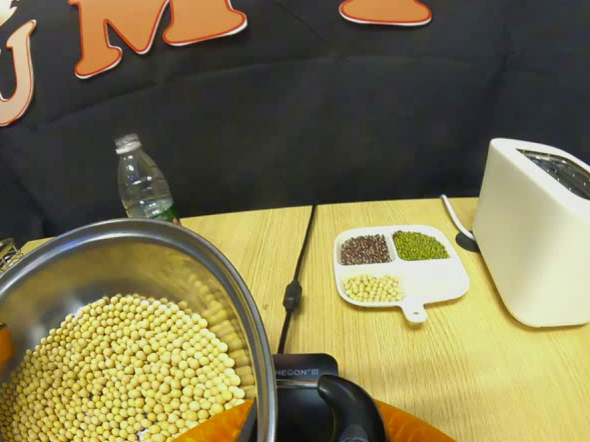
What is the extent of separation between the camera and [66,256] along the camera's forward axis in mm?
206

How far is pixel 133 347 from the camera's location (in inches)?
7.29

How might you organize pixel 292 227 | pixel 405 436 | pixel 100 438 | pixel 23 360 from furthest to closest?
pixel 292 227, pixel 23 360, pixel 100 438, pixel 405 436

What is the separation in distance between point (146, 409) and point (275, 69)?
59.3cm

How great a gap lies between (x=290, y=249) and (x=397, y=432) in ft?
1.031

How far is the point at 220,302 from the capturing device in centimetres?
17.2

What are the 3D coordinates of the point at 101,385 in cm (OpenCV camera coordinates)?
(-12.9, 11.3, 16.2)

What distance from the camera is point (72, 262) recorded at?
0.209 metres

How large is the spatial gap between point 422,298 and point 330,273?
102mm

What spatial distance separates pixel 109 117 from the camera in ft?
1.836

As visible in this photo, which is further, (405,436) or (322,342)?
(322,342)

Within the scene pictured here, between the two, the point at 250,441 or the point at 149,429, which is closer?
the point at 250,441

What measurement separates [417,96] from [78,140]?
0.660 meters

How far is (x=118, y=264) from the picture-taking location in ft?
0.695

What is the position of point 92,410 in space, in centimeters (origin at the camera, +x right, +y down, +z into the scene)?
(-13.3, 12.8, 14.7)

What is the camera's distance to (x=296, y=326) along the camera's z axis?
281 mm

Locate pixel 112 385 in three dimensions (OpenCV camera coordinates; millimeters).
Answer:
(-119, 112, 162)

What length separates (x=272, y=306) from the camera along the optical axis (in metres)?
0.309

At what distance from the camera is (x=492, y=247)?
0.319 metres

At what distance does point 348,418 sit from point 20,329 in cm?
26.4

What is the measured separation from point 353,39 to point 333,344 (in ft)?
1.848

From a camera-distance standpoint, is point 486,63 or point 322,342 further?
point 486,63

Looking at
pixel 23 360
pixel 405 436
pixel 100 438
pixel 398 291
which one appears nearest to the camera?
pixel 405 436
